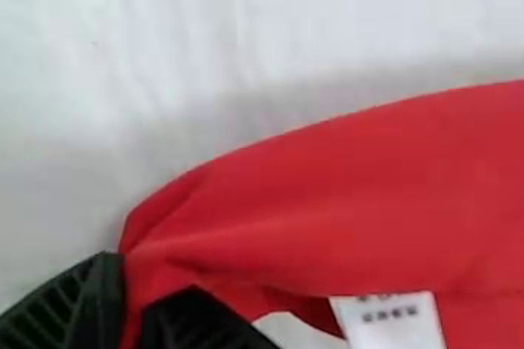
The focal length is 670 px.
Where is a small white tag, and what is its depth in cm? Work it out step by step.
Position in the image: (388, 331)
Opposite edges: (346, 338), (440, 329)
Span in pixels = √((440 - 346)² + (338 - 329)²) = 94 px
True span ≈ 1.8 cm
Depth = focal length · true span / span in pixels = 670 · 1.8 / 94 = 12.8 cm
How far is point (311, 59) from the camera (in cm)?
13.0
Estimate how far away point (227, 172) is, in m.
0.127
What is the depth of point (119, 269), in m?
0.129
